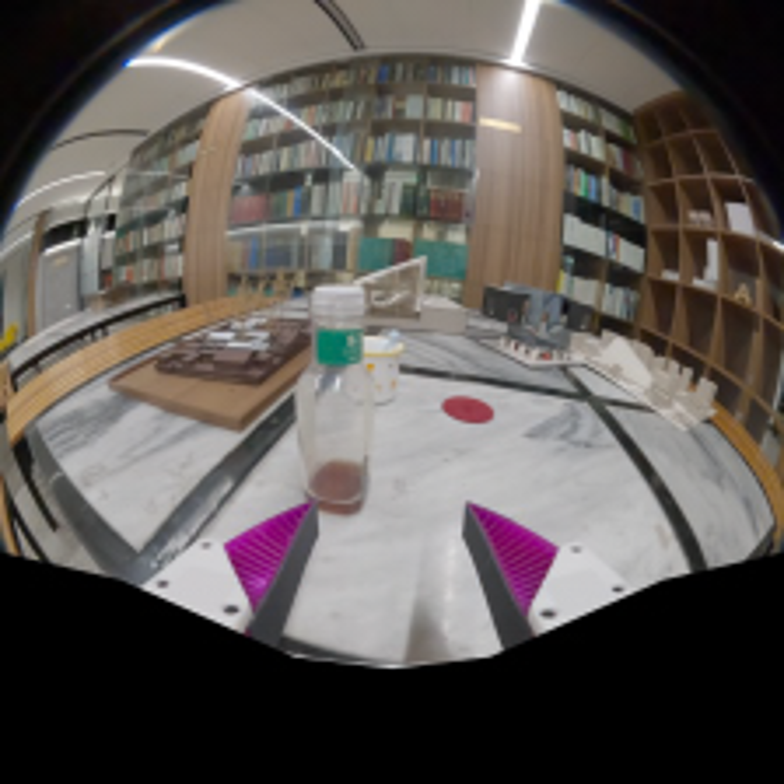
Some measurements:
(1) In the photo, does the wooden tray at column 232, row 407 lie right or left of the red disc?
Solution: left
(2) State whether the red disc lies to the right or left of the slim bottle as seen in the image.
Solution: right
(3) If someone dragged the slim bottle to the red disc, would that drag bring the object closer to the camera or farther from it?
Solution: farther
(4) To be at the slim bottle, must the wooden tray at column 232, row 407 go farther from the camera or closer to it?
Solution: closer
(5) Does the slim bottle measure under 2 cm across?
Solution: Nope
